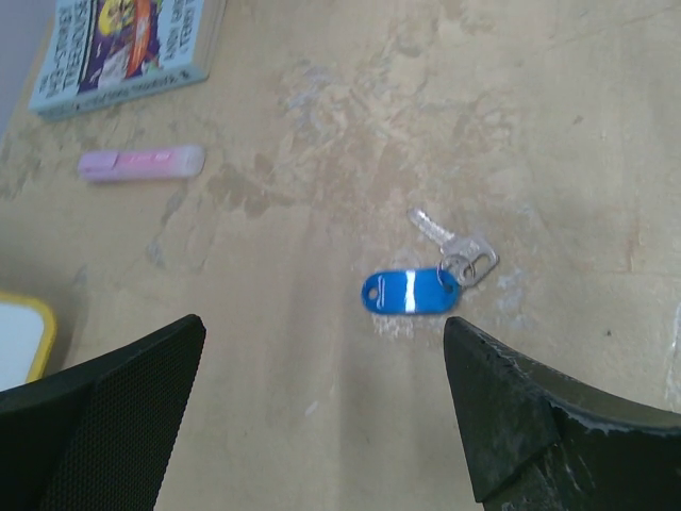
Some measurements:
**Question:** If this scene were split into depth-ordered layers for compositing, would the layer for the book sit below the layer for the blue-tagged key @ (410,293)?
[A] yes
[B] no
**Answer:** A

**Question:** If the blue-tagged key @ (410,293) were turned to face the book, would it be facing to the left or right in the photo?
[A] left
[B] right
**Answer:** A

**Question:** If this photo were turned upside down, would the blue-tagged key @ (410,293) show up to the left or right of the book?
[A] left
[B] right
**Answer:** A

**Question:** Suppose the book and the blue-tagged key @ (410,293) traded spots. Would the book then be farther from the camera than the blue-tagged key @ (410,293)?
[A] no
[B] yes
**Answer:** A

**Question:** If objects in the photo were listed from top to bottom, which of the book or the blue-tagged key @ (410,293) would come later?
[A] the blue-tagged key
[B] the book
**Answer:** A

